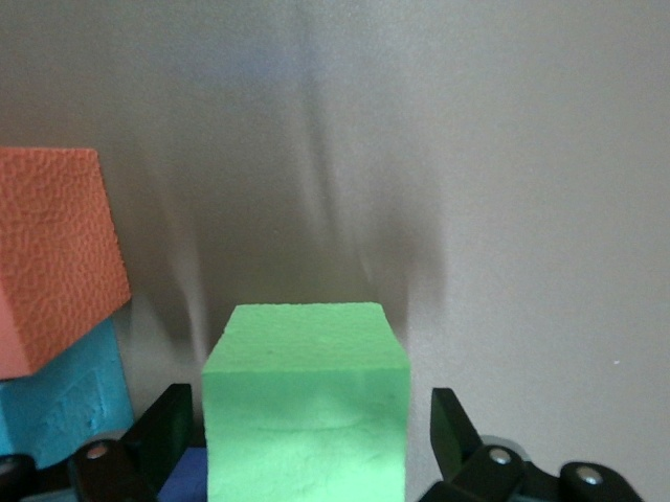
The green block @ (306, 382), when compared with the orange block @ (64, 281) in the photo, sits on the right.
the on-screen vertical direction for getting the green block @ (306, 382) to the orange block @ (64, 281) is up
